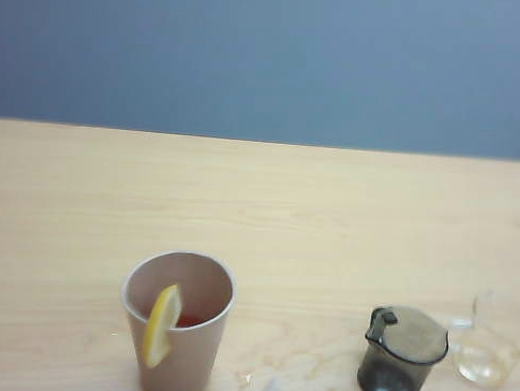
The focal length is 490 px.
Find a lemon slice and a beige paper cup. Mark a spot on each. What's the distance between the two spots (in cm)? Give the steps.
Lemon slice: pixel (160, 326), depth ≈ 27.8 cm
Beige paper cup: pixel (180, 338), depth ≈ 30.6 cm
Difference in the image plane ≈ 1.4 cm
Depth difference = 30.6 - 27.8 = 2.8 cm
Straight-line distance = √(difference in the image plane² + depth difference²) = √(1.4² + 2.8²) = 3.1 cm
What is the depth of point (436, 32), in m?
1.740
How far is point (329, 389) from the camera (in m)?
0.392
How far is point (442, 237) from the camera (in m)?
0.600
